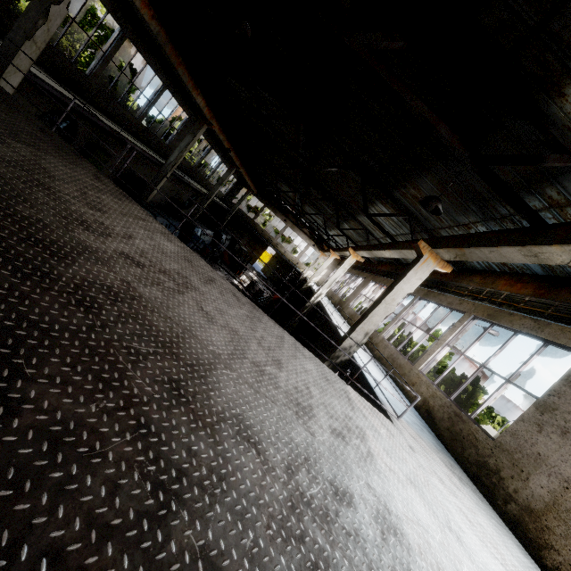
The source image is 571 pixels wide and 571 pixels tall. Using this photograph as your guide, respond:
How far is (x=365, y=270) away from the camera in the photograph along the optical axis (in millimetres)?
25062

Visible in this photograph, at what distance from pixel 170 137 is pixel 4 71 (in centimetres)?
1421

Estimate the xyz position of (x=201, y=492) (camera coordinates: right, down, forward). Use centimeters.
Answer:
(-39, 95, 131)

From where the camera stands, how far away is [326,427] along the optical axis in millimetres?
2883

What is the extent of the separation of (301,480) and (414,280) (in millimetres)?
7298

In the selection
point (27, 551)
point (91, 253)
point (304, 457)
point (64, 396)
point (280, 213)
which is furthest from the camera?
point (280, 213)

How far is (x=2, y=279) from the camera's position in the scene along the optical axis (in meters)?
1.48

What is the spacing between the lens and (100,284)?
2082 millimetres

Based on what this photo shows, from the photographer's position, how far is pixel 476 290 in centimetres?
1019

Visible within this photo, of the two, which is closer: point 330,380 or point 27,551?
point 27,551

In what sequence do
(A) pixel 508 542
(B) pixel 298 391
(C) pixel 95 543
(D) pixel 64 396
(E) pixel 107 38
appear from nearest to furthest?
(C) pixel 95 543 → (D) pixel 64 396 → (B) pixel 298 391 → (A) pixel 508 542 → (E) pixel 107 38

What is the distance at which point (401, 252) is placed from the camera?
10.4 meters

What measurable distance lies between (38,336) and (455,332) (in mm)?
10934

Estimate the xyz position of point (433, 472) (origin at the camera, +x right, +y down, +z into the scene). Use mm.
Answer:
(2275, 2880, 4398)

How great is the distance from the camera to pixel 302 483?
1886 mm

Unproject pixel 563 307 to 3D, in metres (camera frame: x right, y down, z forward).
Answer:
(6.76, 0.53, 6.95)

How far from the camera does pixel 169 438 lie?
1.42 metres

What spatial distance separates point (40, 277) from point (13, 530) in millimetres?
1353

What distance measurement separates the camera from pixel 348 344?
27.5 ft

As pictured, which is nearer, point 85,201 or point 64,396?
point 64,396

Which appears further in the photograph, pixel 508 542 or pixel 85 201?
pixel 508 542

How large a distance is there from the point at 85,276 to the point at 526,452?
7.72 meters

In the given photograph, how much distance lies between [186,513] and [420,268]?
821 cm
